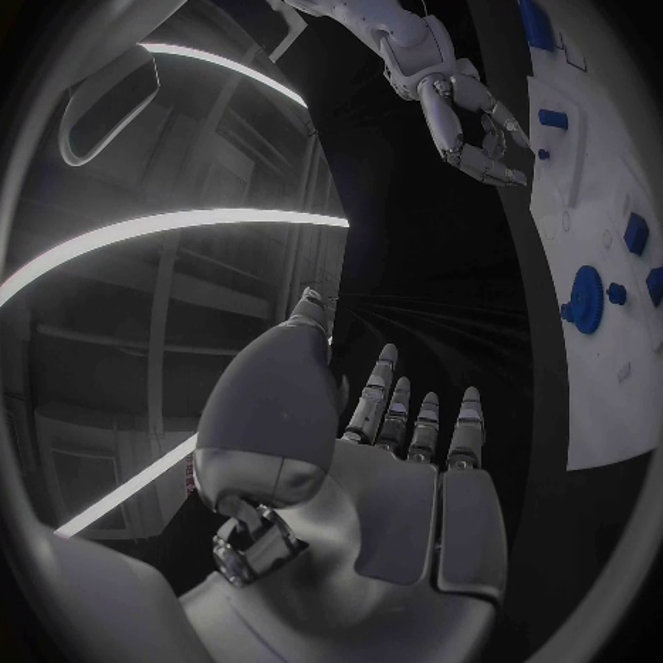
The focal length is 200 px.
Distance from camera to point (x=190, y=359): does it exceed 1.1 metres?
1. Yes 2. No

1

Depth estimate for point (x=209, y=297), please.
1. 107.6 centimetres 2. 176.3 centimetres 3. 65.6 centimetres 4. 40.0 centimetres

2

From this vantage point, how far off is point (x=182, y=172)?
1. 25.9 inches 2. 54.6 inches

2

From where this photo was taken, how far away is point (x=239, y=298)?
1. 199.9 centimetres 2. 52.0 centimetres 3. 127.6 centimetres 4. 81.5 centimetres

1

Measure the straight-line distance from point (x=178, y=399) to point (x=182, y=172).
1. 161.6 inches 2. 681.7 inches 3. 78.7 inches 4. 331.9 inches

3

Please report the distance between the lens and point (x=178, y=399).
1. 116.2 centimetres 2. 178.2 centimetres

2

